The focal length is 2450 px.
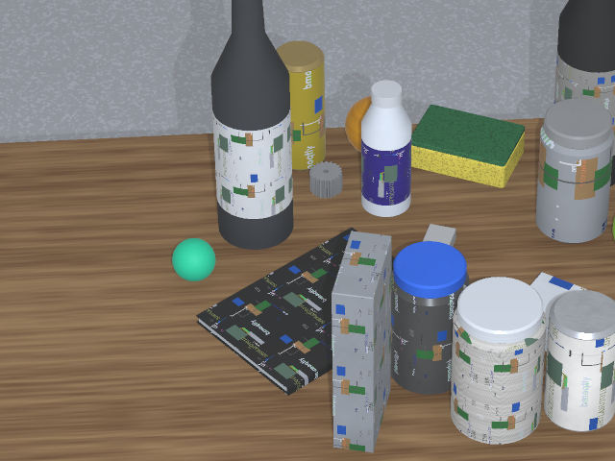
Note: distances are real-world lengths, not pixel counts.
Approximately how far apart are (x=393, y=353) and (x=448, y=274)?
109mm

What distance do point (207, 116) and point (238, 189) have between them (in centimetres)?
169.4

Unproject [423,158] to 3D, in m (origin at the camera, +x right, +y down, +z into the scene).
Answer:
(0.120, -0.074, 2.531)

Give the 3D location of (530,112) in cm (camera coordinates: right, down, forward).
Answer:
(37.3, -19.6, 408.0)

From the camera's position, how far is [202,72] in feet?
13.725

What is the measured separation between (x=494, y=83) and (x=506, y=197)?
1.658 m

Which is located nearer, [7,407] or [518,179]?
[7,407]

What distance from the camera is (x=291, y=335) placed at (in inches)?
91.97

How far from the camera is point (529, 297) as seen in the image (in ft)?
7.137

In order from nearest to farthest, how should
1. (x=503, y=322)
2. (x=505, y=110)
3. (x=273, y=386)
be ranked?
(x=503, y=322) → (x=273, y=386) → (x=505, y=110)

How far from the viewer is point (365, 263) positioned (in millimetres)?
2140

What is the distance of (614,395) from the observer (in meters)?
2.231

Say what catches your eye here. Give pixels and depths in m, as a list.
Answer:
- jar (498, 360): 2.157 m
- box (361, 341): 2.140 m

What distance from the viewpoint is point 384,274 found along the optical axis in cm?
215.6

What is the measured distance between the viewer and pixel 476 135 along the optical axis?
2528mm

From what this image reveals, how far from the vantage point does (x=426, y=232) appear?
8.011 ft

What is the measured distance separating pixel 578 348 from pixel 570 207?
0.890 ft

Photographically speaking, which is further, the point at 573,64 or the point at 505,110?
the point at 505,110
